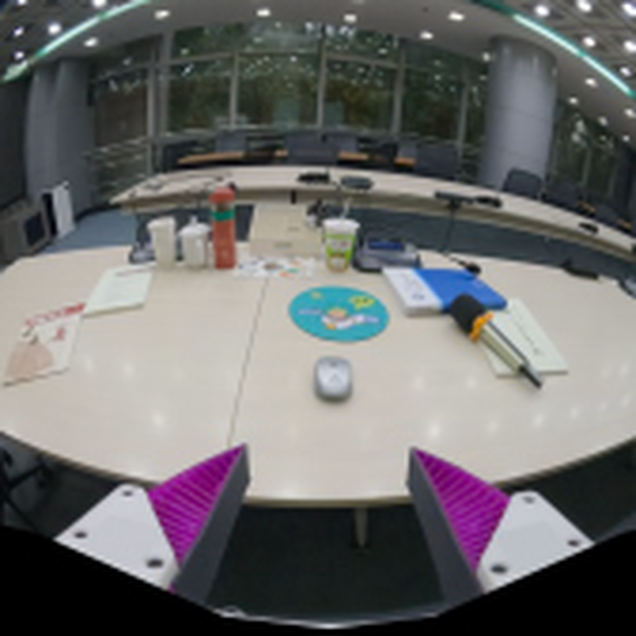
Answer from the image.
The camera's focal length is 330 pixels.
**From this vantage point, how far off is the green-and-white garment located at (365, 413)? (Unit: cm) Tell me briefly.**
No green-and-white garment in view, so I can't say.

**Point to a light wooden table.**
(172, 380)

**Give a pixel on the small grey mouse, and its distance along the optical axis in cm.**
(331, 380), 52.7 cm

